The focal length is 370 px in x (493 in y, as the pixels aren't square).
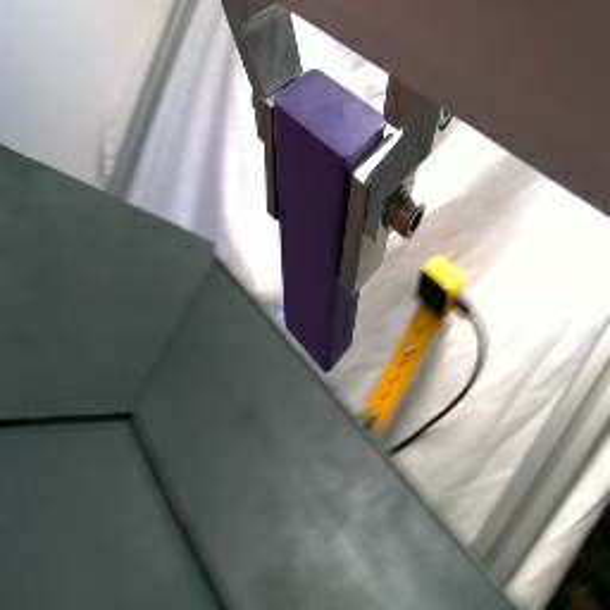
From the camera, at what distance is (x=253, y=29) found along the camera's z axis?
0.363 feet

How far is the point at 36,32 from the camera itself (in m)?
0.760

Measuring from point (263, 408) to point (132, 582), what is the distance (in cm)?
19.1

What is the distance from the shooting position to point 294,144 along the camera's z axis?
0.399 feet

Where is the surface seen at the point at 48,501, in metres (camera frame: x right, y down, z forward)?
(-0.221, 0.129, 0.328)

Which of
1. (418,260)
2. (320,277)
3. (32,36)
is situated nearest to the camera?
(320,277)

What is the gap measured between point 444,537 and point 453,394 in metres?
0.151

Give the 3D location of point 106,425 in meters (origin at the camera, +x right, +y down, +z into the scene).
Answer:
(-0.224, 0.103, 0.433)

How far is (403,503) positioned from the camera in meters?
0.396

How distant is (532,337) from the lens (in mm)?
446

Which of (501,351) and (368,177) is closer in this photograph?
(368,177)

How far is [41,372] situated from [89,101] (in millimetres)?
675

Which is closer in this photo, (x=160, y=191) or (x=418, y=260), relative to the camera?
(x=418, y=260)

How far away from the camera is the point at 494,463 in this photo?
17.84 inches

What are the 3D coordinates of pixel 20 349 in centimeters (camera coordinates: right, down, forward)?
(-27.5, 3.1, 36.6)

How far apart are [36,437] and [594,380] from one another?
22.46 inches

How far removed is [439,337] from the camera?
1.654ft

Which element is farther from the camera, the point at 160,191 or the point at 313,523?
the point at 160,191

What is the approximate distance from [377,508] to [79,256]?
0.393m

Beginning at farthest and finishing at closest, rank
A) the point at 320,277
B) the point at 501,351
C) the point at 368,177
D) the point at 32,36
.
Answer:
the point at 32,36
the point at 501,351
the point at 320,277
the point at 368,177

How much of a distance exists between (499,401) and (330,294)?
0.399 metres

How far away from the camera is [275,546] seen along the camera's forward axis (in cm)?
37.4

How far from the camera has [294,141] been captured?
0.397 feet
